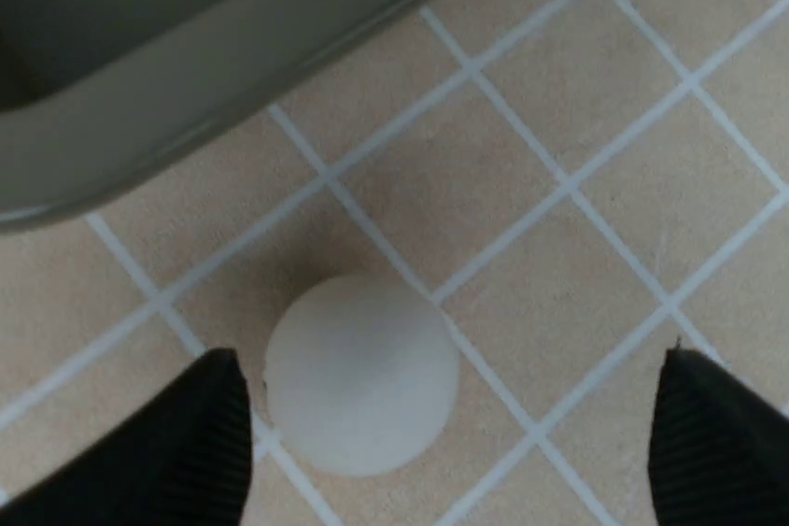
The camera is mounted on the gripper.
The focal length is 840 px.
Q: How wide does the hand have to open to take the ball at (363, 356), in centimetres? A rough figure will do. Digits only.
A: 4
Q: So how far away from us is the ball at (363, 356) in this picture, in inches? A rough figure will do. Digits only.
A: 6
